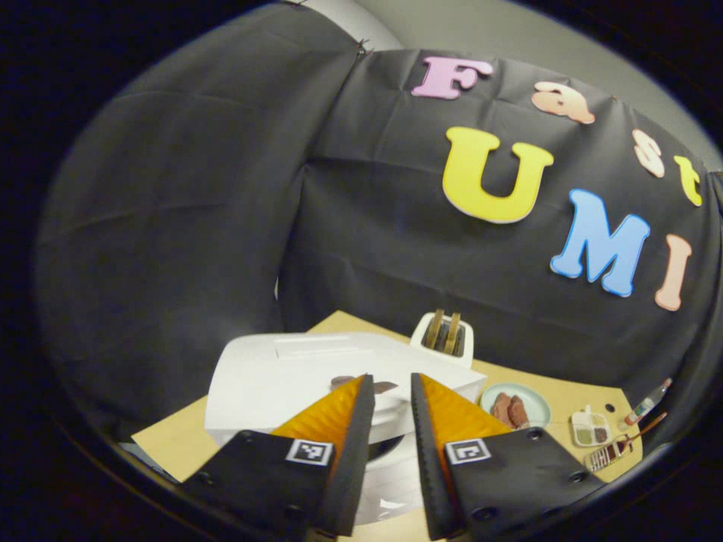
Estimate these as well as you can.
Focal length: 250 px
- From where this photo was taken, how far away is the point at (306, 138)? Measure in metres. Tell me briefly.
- 0.808 metres.
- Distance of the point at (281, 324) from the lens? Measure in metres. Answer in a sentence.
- Its depth is about 1.124 metres.
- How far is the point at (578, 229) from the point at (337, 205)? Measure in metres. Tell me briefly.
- Roughly 0.867 metres in a straight line.
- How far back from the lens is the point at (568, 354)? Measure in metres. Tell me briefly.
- About 0.579 metres.
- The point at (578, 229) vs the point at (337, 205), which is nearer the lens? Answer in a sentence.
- Pretty sure it's the point at (578, 229).
